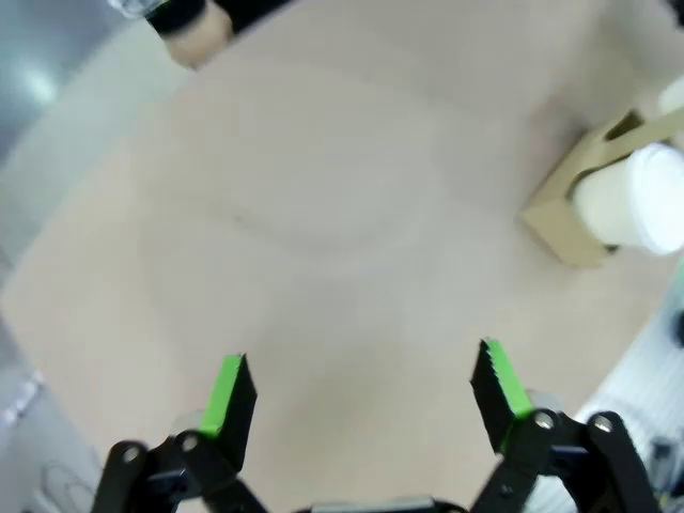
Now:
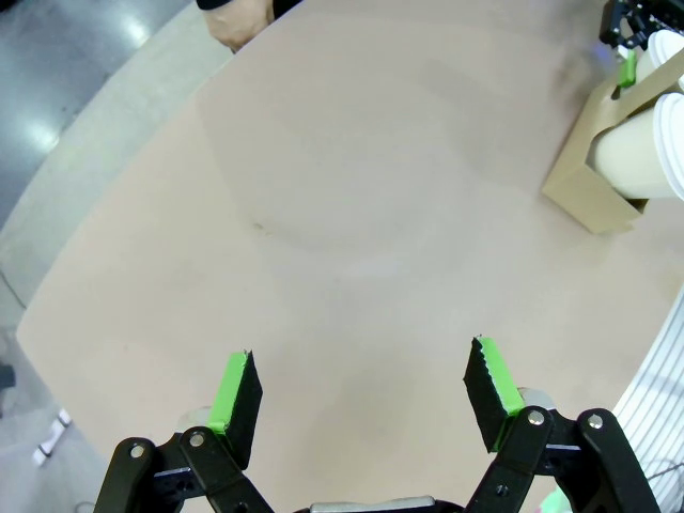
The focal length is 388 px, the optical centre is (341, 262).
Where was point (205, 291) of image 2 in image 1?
[185, 282]
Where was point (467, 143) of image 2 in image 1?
[453, 163]
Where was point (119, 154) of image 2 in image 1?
[113, 119]
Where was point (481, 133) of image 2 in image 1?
[468, 154]
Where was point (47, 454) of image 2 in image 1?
[19, 414]
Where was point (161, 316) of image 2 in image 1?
[141, 302]
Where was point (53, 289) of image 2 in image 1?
[39, 264]
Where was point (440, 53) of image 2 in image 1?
[439, 69]
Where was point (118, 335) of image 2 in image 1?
[98, 315]
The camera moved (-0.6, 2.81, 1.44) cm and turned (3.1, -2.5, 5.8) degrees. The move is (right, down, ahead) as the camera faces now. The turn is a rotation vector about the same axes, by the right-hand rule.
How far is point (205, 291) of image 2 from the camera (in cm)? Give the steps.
Same point in image 1: (185, 282)
Lens distortion: too large to triangulate
Depth by eye: about 37.2 cm
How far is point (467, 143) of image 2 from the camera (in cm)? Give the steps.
Same point in image 1: (453, 163)
Lens distortion: too large to triangulate
Depth by eye: about 38.4 cm
